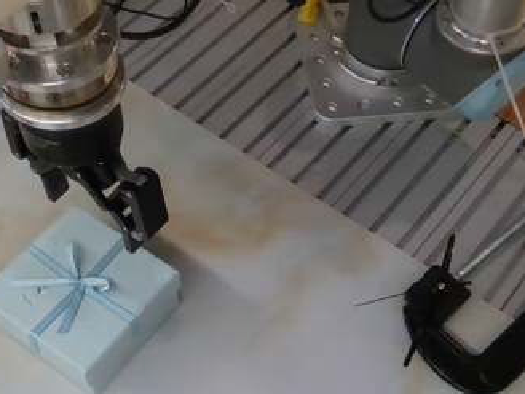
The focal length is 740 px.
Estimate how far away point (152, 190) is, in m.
0.555
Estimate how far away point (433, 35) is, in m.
0.881
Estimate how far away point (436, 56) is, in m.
0.883
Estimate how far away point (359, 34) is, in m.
0.967
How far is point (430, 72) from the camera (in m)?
0.906
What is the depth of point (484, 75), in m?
0.855
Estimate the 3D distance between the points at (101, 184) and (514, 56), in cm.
53.3
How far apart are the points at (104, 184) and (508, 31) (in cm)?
50.9
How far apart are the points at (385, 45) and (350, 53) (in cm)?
7.4
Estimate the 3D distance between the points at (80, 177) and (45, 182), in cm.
8.9
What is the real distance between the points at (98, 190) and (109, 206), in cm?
1.5
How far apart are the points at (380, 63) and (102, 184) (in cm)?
55.8
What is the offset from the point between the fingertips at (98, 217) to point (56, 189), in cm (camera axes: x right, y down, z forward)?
-3.7, -2.6, 0.2
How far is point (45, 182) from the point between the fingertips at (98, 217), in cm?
5.3
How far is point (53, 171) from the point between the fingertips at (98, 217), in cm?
5.4
